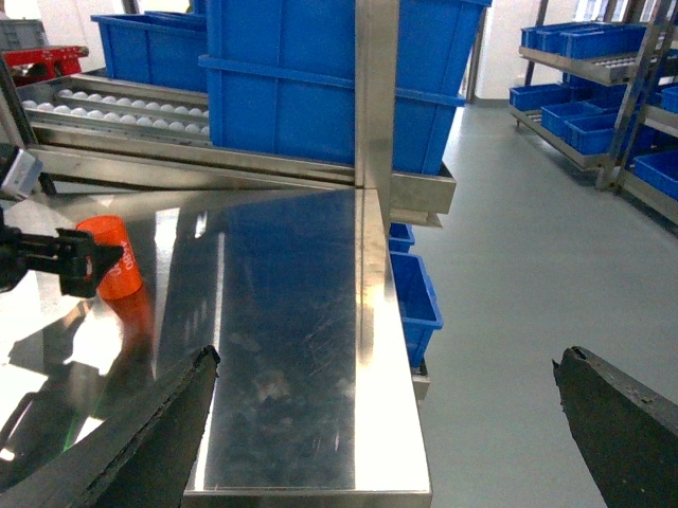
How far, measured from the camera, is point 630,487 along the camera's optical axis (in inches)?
3.04

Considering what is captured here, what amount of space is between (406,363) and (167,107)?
1011 mm

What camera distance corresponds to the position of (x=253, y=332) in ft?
1.374

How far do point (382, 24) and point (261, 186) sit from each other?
0.335m

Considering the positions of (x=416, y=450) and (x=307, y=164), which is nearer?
(x=416, y=450)

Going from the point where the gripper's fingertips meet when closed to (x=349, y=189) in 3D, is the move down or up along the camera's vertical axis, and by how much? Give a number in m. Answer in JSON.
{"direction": "up", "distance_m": 0.154}

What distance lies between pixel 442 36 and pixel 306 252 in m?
0.444

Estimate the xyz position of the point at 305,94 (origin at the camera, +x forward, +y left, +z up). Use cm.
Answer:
(76.1, 7.3, 30.4)

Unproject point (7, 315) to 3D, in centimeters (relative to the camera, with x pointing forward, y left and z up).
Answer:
(44.1, 35.4, -5.5)

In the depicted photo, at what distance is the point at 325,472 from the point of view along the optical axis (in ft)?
0.954

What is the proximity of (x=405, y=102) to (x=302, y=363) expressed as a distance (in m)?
0.553

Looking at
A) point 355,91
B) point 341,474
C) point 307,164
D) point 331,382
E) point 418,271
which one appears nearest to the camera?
point 341,474

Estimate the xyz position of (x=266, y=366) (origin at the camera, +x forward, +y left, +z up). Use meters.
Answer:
(0.379, 0.071, -0.093)

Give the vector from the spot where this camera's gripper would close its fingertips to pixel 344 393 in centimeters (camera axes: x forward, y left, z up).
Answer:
(25.1, 1.0, -8.5)

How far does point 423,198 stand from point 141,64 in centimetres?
89.4

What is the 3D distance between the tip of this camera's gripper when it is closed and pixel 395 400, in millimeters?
262

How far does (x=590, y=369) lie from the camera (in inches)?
3.38

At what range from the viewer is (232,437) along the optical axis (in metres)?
0.314

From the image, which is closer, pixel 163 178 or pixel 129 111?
pixel 163 178

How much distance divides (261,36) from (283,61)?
0.053 meters

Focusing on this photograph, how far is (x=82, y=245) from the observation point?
360mm

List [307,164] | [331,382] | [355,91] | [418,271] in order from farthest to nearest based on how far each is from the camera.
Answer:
[418,271] → [307,164] → [355,91] → [331,382]

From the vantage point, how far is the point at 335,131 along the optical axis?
0.794 m

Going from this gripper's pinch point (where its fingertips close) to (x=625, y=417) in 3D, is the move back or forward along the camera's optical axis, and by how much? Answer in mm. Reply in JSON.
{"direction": "back", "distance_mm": 25}

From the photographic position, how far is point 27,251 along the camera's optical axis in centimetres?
36.4

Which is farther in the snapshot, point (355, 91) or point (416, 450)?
point (355, 91)

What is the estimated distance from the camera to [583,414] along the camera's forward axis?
8.9 centimetres
